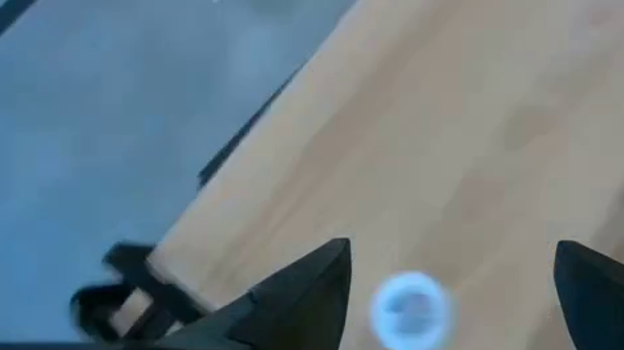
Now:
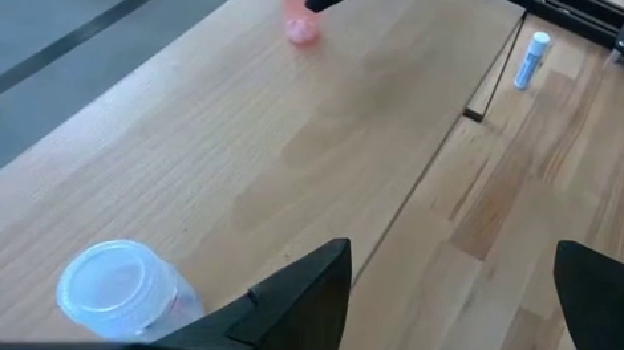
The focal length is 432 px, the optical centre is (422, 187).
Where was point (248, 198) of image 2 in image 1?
[464, 183]
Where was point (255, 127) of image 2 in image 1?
[463, 101]
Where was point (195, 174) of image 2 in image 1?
[411, 153]
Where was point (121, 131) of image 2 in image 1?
[335, 100]
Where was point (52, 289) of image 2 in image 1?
hidden
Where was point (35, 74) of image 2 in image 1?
out of view
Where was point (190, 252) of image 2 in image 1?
[417, 236]
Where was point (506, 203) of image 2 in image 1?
out of view
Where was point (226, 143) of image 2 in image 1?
[436, 119]
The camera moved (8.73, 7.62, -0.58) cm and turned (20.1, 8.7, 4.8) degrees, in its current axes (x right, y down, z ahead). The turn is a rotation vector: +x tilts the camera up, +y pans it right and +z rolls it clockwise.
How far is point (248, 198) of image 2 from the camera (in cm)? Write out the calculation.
Match in image 1: (464, 183)
Lens distortion: small
Without the rotation = (464, 183) rotated by (-20.1, -8.7, -4.8) degrees = (404, 339)
Parallax in x = 404 − 248 = 156 px
Pixels from centre = 404 − 422 = -18 px
Depth = (focal length × move right − pixels from centre × move ahead) ÷ parallax = (432 × 8.73 − (-18) × (-0.58)) ÷ 156 = (3771.36 − 10.44) ÷ 156 = 3760.92 ÷ 156 = 24.1 cm
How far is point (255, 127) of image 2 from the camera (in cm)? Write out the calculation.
Match in image 1: (463, 101)
Lens distortion: small
Without the rotation = (463, 101) rotated by (-20.1, -8.7, -4.8) degrees = (396, 254)
Parallax in x = 396 − 255 = 141 px
Pixels from centre = 396 − 422 = -26 px
Depth = (focal length × move right − pixels from centre × move ahead) ÷ parallax = (432 × 8.73 − (-26) × (-0.58)) ÷ 141 = (3771.36 − 15.08) ÷ 141 = 3756.28 ÷ 141 = 26.6 cm
